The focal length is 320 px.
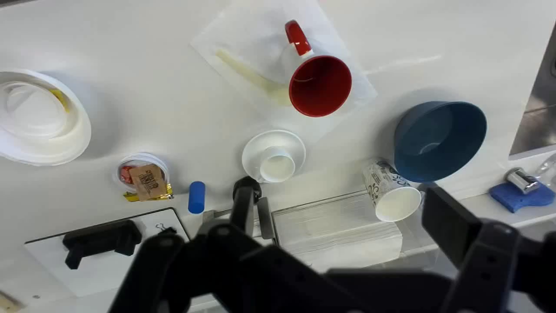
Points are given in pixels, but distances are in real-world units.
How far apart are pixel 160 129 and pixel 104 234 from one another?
27.6 centimetres

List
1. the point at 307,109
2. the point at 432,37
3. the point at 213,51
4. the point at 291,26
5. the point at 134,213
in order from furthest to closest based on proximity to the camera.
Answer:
1. the point at 134,213
2. the point at 432,37
3. the point at 213,51
4. the point at 307,109
5. the point at 291,26

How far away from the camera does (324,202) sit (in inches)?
27.94

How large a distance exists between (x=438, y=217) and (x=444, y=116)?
1.822 ft

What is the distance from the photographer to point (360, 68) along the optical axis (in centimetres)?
53.9

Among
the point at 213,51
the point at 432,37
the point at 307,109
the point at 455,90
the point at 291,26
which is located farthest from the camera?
the point at 455,90

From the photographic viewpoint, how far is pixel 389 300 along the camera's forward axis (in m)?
0.09

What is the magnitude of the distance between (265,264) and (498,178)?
0.87 m

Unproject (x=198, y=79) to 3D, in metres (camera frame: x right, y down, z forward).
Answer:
(-0.131, -0.127, 0.508)

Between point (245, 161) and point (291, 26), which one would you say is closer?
point (291, 26)

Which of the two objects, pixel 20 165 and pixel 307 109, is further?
pixel 20 165

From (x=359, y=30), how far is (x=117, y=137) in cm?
43.8

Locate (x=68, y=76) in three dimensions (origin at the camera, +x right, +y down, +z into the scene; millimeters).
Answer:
(-314, -122, 473)

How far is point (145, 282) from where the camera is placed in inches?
3.52

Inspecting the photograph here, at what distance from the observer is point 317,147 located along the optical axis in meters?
0.63

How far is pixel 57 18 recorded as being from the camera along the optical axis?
425mm

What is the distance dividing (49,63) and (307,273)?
20.88 inches

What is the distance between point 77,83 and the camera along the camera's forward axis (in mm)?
481

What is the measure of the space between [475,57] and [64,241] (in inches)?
34.29

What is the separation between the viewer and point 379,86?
22.37 inches

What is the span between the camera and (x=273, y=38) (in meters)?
0.49

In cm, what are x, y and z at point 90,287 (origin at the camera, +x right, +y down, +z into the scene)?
(-46.3, 31.4, 77.8)

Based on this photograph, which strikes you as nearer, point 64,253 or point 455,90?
point 455,90
